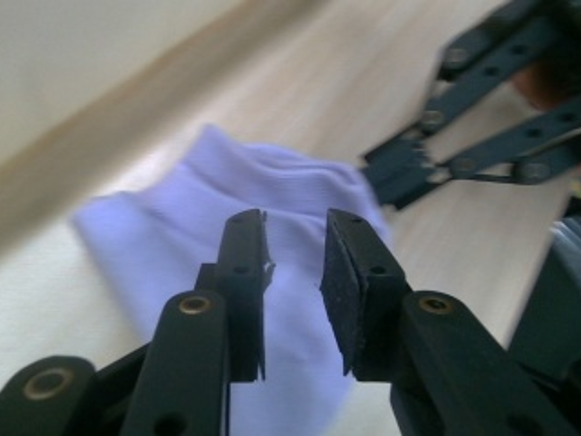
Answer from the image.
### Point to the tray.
not in the image

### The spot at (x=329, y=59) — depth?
7.8 inches

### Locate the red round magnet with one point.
not in the image

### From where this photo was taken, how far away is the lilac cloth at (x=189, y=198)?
5.8 inches

